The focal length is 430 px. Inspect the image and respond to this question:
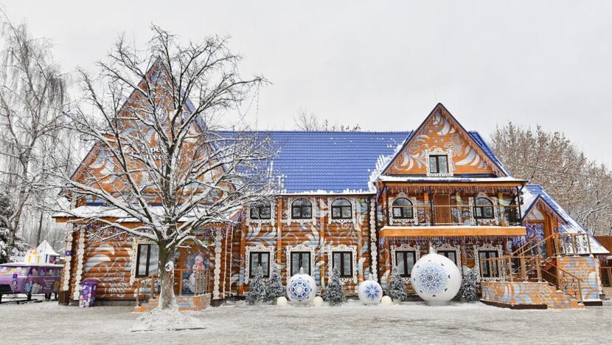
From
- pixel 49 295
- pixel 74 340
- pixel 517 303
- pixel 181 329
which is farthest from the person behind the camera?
pixel 49 295

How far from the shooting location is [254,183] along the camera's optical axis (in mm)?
14805

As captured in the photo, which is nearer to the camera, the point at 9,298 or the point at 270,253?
the point at 270,253

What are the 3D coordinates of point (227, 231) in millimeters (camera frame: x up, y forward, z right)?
(-2683, 19688, -3572)

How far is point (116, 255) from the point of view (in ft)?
64.2

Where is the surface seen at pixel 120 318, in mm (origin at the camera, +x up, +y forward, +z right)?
(-4811, 14336, -6142)

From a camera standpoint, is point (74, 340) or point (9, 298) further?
point (9, 298)

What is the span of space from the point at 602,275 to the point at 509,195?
32.8 ft

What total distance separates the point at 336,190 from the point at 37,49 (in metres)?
20.0

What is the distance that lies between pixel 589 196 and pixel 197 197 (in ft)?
125

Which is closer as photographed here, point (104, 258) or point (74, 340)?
point (74, 340)

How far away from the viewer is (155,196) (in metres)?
19.7

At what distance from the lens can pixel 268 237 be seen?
2105 centimetres

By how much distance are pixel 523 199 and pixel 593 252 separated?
12.6ft

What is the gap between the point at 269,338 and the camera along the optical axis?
9734 millimetres

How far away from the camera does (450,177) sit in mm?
21156

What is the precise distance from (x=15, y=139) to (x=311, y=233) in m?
17.1

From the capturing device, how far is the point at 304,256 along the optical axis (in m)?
21.0

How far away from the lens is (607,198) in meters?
36.0

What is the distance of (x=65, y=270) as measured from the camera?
19266 mm

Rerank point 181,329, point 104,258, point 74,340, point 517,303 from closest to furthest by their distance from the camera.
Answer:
1. point 74,340
2. point 181,329
3. point 517,303
4. point 104,258

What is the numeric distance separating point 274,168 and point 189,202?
9671 millimetres

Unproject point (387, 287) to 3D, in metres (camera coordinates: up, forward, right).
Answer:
(-5.23, 19.81, 3.73)
